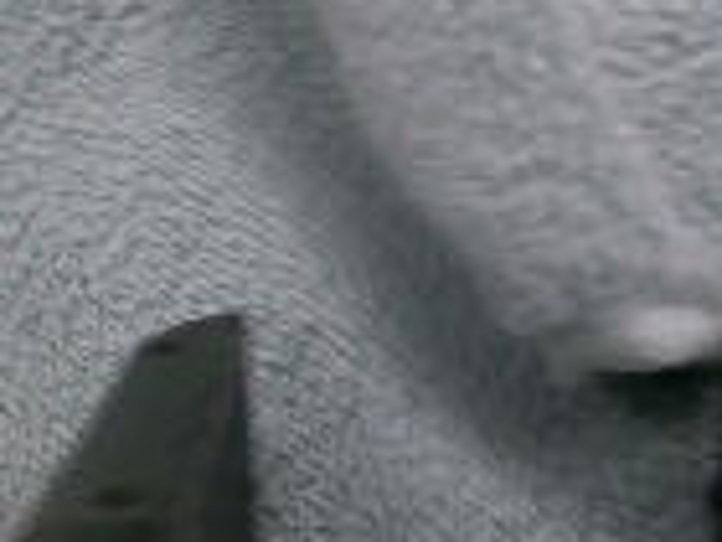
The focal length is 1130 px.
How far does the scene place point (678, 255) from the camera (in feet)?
0.341

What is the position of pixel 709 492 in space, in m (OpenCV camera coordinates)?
(0.032, 0.021, 0.102)

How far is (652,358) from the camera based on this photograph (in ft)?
0.324

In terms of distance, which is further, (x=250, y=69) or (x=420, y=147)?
(x=250, y=69)

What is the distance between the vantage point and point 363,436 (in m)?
0.108

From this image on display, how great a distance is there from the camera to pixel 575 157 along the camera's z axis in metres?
0.103

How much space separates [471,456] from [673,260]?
0.026m

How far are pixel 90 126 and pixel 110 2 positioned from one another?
0.018 meters

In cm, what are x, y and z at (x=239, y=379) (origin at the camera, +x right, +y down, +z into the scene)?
(-1.0, 0.9, 9.2)

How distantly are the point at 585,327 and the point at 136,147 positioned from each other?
2.41 inches

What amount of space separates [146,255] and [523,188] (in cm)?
4.5

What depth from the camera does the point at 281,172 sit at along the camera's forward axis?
0.129 meters

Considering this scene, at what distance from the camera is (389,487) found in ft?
0.344

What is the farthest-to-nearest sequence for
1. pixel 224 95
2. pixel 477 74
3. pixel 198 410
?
pixel 224 95 → pixel 477 74 → pixel 198 410

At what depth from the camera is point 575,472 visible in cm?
10.4

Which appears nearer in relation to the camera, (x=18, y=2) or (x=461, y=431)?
(x=461, y=431)

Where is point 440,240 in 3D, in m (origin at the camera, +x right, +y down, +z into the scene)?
(0.008, -0.003, 0.115)

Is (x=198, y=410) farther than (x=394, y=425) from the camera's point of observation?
No

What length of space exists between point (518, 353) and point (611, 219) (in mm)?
18

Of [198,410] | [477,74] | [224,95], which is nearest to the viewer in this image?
[198,410]

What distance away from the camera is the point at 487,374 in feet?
0.363

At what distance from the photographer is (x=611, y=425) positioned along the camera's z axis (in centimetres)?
10.7
